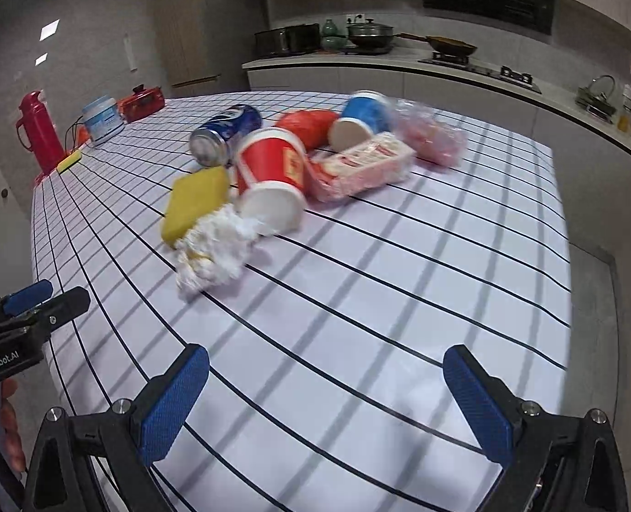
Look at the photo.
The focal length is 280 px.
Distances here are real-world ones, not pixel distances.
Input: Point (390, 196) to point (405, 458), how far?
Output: 8.7 inches
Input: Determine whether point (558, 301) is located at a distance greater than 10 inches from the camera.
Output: no
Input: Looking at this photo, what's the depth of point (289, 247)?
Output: 8.9 inches
